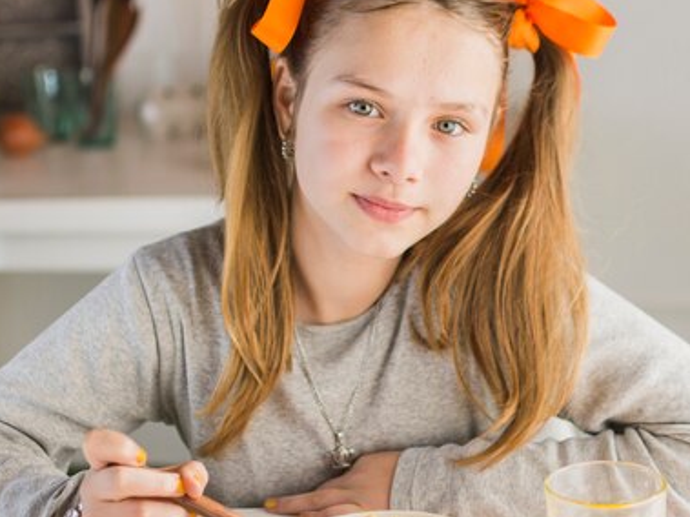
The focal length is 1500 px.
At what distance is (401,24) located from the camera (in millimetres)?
1288

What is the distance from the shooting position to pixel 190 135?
2597 millimetres

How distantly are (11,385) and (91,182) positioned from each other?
982mm

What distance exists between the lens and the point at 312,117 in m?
1.31

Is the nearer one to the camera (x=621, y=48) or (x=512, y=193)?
(x=512, y=193)

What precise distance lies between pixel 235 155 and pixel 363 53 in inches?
6.9

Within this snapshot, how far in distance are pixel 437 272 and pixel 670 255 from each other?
50.9 inches

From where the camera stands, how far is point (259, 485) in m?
1.40

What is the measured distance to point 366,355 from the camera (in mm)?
1416

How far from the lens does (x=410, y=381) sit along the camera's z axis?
1.41 meters

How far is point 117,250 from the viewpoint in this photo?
224 cm

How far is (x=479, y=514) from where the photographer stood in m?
1.21

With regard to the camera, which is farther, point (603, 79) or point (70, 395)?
point (603, 79)

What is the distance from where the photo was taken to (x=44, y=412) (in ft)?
4.48

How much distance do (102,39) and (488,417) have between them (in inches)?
59.5

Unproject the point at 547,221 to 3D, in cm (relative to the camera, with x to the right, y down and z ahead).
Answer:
(19, -3, 138)

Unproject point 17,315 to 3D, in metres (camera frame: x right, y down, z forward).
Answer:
(-0.64, 0.11, 2.90)

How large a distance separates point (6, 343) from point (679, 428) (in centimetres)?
187

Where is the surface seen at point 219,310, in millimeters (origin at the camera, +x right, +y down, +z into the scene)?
(-119, 49, 1419)

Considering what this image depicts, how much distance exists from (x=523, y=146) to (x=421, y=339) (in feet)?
0.68

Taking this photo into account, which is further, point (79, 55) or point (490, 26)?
point (79, 55)
